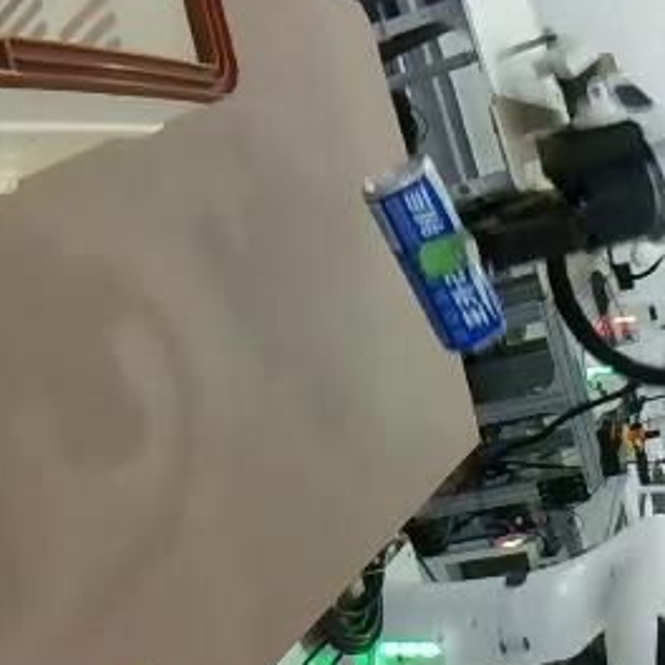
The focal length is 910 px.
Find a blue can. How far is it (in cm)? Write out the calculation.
Location: (411, 205)
Endpoints: (393, 171), (483, 346)
Apparent size = sqrt((483 - 393)^2 + (346 - 171)^2) = 197 px
Actual size ≈ 13.6 cm
Depth = focal length * actual size / apparent size = 910 * 13.6 / 197 = 62.8 cm
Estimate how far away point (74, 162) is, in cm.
55.2
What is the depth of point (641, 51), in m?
4.035
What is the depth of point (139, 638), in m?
0.527
